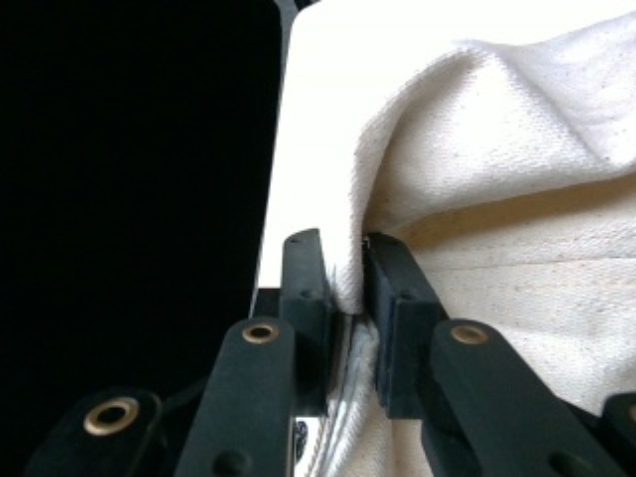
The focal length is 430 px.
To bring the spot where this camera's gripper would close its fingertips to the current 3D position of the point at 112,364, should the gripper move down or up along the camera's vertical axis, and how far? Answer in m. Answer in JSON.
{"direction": "down", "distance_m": 0.300}

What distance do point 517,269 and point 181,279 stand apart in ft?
3.413

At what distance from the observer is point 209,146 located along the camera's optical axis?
1128mm

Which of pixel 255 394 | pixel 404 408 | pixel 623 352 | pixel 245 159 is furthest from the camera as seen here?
pixel 245 159

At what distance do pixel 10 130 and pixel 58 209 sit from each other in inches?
7.29

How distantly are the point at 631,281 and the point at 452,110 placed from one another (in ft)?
0.375

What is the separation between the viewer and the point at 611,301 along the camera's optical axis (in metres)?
0.166

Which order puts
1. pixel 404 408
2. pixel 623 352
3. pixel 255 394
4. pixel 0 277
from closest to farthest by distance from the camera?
1. pixel 255 394
2. pixel 404 408
3. pixel 623 352
4. pixel 0 277

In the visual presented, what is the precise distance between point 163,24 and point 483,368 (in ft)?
3.898

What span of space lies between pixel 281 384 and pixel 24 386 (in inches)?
44.10

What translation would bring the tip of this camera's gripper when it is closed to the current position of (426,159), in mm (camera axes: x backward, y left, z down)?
(-1, -23, -29)

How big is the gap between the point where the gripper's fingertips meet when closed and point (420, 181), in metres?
0.034

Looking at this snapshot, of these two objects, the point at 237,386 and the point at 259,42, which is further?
the point at 259,42

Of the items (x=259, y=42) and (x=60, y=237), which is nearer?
(x=60, y=237)

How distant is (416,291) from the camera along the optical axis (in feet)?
0.272

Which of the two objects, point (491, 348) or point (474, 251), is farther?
point (474, 251)

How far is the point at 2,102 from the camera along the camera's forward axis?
859 mm

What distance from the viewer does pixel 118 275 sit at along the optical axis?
1017 millimetres

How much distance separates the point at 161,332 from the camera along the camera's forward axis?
1.097 metres

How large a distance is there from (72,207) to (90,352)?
34.4cm

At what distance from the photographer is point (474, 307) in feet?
0.587

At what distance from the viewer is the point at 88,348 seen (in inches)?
39.15

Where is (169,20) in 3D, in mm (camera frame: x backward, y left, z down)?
(-1050, 367, -539)

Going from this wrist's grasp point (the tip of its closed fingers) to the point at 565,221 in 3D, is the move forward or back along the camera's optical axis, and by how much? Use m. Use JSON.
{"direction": "forward", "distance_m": 0.054}

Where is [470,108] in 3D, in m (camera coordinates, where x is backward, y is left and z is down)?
(-0.100, -0.035, -0.030)

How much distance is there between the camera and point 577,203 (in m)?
0.164

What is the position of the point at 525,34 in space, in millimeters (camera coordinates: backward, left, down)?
(-371, -176, -173)
